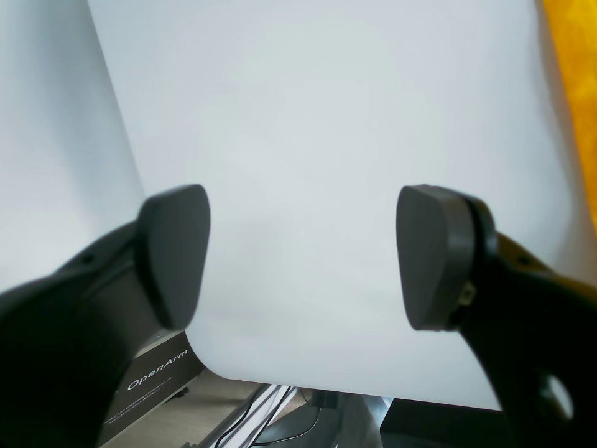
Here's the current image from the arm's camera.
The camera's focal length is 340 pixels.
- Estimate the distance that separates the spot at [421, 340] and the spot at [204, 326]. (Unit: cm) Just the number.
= 23.2
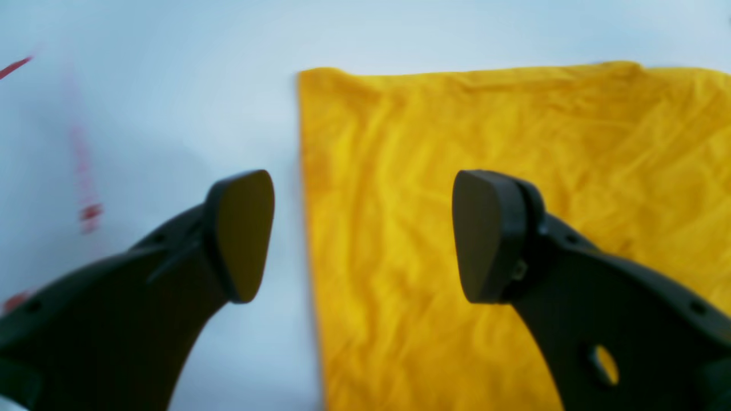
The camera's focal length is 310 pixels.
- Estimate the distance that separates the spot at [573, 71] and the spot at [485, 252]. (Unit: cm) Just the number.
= 19.8
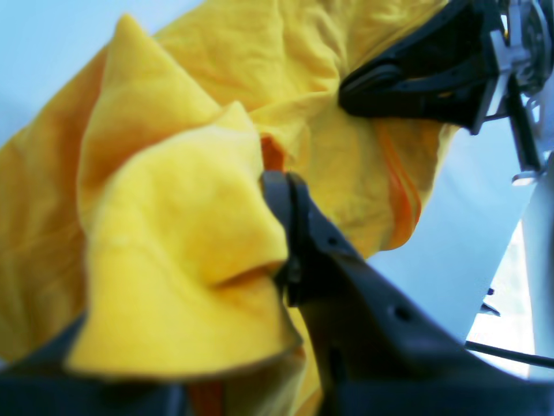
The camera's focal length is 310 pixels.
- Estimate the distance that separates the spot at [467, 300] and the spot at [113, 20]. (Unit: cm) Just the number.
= 31.2
